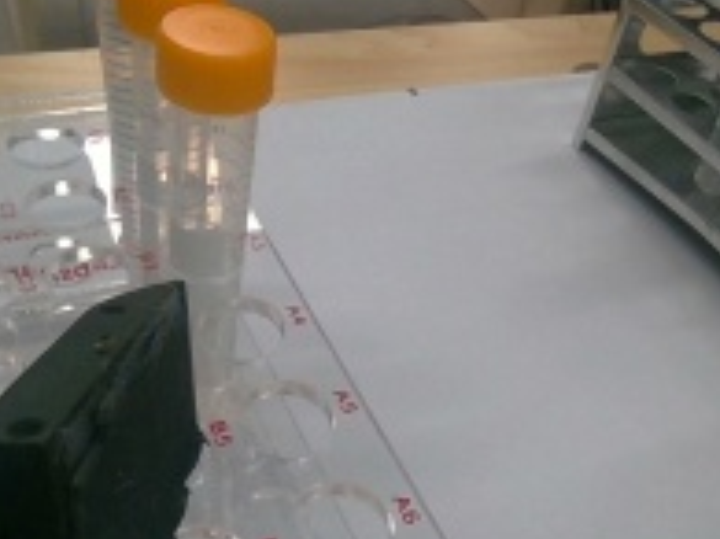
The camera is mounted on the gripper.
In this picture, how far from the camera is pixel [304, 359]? 156 millimeters
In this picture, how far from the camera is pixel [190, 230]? 162 millimeters
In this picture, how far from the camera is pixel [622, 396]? 256 millimeters
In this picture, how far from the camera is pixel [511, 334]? 271 millimeters
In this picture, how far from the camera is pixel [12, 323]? 153 millimeters
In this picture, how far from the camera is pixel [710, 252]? 321 millimeters
